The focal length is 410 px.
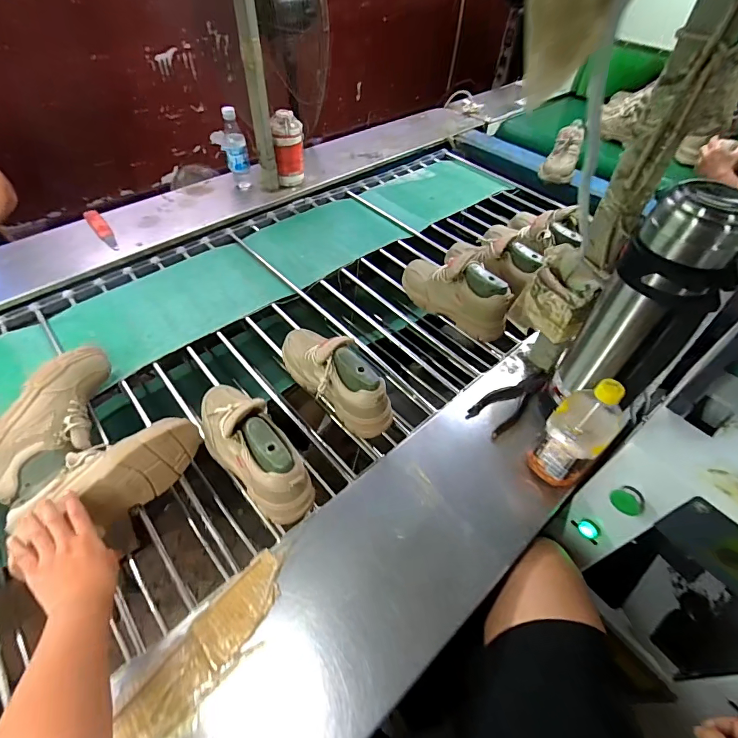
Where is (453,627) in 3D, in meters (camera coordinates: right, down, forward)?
(0.109, 0.333, 0.523)

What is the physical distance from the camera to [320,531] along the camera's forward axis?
58.6 centimetres

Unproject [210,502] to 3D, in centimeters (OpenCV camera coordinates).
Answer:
(-40.8, 34.4, 104.3)

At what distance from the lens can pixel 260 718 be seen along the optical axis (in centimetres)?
46.5

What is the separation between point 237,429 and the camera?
1.994 feet

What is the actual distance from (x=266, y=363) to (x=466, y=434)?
2.663ft

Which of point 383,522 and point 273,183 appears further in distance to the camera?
point 273,183

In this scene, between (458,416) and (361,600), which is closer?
(361,600)

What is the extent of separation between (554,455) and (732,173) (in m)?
1.151

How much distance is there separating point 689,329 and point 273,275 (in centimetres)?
88.6

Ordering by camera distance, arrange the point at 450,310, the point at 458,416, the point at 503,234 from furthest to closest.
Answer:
the point at 503,234 > the point at 450,310 > the point at 458,416

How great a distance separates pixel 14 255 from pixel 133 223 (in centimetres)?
33.3

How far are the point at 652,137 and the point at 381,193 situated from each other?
105.8 cm

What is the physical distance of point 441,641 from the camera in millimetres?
514

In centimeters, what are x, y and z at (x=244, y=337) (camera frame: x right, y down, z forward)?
(-43.1, -10.8, 140.8)

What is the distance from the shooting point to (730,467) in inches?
21.01

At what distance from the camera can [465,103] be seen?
1.981 meters

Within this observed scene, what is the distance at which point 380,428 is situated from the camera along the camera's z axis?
0.739 metres

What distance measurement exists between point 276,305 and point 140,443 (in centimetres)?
48.5

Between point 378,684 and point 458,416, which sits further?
point 458,416

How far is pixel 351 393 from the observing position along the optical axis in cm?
69.3

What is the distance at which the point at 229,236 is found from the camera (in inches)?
47.09

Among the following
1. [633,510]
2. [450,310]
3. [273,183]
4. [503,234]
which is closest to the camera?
[633,510]
